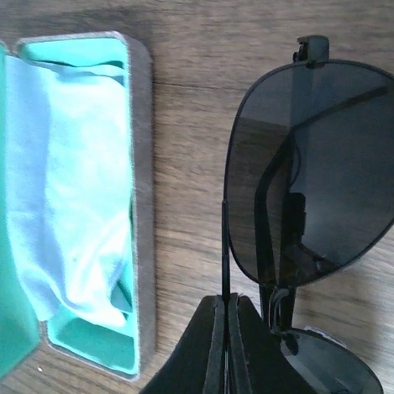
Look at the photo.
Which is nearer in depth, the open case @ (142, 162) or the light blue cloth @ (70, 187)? The open case
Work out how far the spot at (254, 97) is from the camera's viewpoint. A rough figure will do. Roughly 10 centimeters
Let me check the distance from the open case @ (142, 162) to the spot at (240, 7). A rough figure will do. Roughly 7 centimeters
